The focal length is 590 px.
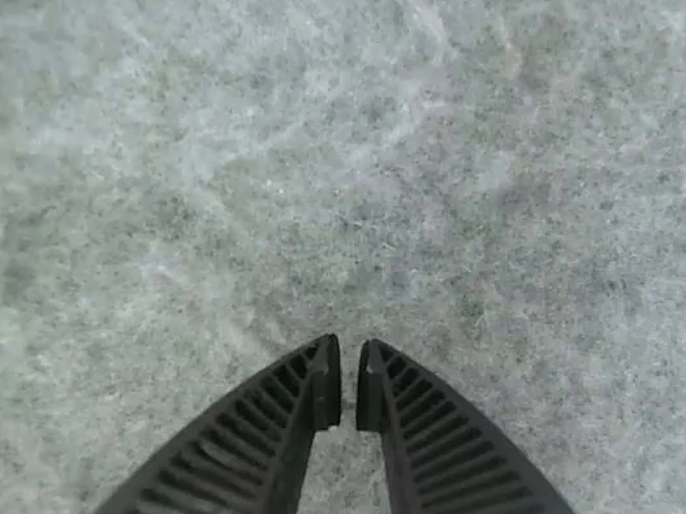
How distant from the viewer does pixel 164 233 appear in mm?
140

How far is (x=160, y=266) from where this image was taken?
0.139 m

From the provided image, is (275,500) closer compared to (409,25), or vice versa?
(275,500)

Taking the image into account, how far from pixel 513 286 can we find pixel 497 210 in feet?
0.064

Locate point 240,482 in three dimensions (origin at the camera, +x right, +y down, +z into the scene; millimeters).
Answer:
(-15, 33, 88)

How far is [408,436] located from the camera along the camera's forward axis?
101mm

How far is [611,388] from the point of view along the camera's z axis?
146 millimetres

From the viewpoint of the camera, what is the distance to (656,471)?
14.4 cm

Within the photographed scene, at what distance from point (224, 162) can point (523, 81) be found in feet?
0.258

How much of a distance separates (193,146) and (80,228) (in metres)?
0.032

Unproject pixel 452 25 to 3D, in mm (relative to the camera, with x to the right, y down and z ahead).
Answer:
(28, -59, 150)

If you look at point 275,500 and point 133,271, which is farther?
point 133,271

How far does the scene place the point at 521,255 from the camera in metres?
0.147

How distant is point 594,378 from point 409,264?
0.054 meters

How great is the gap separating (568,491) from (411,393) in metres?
0.060

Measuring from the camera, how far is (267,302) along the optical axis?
0.140 meters

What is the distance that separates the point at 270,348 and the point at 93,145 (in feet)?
0.207

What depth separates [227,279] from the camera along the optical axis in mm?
140

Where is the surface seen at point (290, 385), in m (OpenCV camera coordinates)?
(-0.010, 0.025, 0.115)

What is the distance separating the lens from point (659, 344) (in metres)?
0.148
